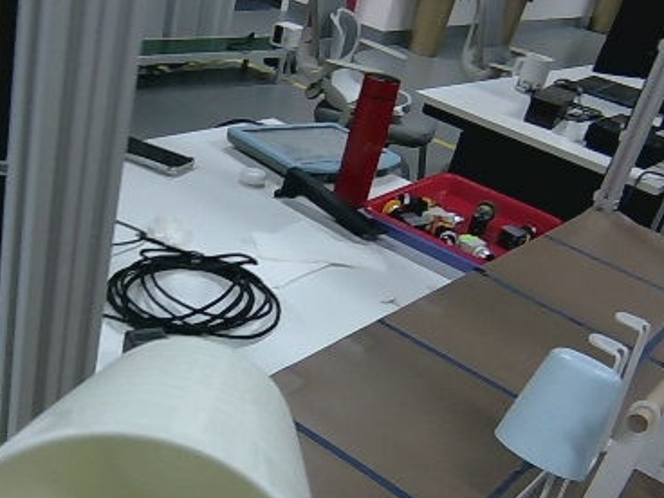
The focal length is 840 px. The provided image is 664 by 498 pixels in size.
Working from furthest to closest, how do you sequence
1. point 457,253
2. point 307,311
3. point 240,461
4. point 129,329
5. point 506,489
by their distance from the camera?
point 457,253 > point 307,311 > point 129,329 > point 506,489 > point 240,461

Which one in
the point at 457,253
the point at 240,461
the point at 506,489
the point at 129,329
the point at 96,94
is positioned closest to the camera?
the point at 240,461

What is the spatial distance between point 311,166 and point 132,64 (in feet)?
3.448

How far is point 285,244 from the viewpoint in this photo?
4.172ft

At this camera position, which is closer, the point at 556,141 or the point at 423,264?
the point at 423,264

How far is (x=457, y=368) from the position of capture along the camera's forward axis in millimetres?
915

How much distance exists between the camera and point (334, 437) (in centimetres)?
75.4

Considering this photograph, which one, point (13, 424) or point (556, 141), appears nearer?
point (13, 424)

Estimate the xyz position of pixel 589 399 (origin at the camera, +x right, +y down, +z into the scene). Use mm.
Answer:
(191, 113, 633)

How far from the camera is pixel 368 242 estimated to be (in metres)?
1.351

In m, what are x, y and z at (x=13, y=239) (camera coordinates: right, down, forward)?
(-0.180, -0.006, 0.464)

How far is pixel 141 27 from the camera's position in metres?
0.459

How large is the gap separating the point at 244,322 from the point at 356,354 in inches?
7.73

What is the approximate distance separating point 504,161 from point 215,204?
3.716 ft

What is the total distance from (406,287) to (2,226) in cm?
83.3

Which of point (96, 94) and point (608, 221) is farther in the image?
point (608, 221)

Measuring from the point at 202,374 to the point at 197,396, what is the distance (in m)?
0.016

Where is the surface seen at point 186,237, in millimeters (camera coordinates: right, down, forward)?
(-212, -17, 1214)

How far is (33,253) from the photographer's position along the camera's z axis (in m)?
0.460

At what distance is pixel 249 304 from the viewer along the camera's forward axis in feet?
3.510

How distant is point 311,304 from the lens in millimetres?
1129

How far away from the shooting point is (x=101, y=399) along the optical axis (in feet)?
0.551

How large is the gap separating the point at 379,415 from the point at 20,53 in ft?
1.646
